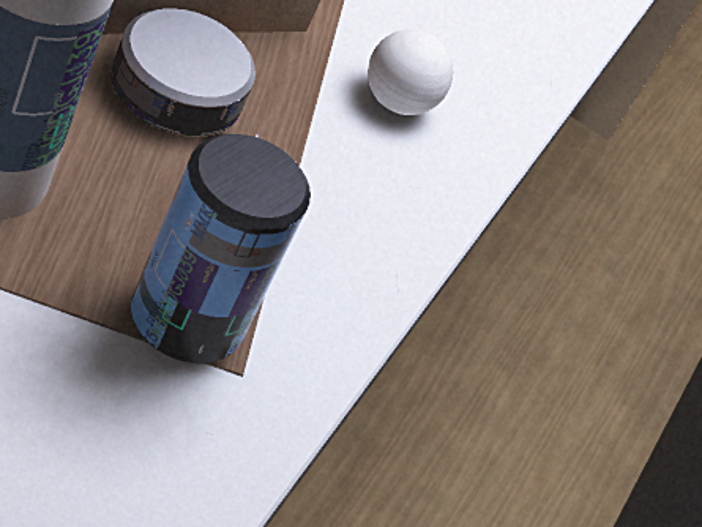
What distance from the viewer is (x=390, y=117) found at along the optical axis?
119.2 cm

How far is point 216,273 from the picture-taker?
0.933 m

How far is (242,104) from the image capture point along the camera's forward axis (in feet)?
3.652

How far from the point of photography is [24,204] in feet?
3.320

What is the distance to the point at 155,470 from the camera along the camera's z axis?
3.081 feet

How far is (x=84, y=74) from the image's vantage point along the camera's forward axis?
0.959 m

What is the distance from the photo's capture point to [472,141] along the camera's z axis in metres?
1.206

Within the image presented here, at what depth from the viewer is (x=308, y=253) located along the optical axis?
108.2cm
